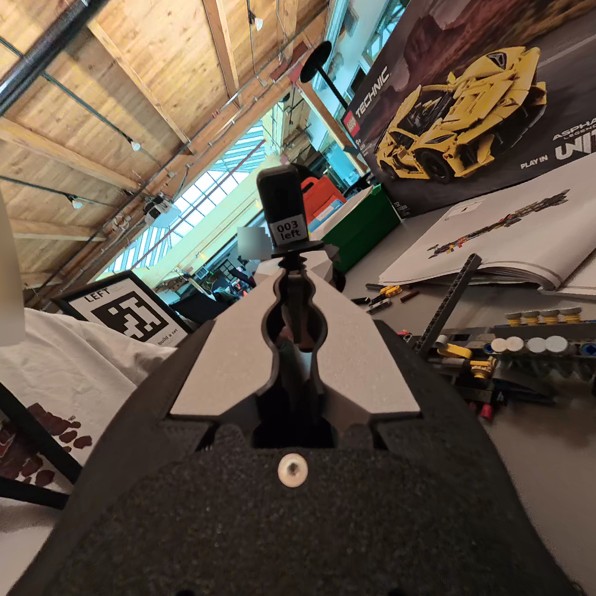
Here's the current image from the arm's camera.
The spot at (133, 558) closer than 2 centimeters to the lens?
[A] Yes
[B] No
B
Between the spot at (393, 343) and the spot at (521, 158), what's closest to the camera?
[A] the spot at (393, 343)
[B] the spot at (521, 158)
A
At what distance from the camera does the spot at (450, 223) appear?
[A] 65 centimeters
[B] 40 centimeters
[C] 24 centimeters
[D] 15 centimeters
B
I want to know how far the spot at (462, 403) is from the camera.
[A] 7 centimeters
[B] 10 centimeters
A
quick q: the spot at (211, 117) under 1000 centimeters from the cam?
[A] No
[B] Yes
B
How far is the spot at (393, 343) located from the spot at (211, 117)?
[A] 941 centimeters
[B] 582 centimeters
B
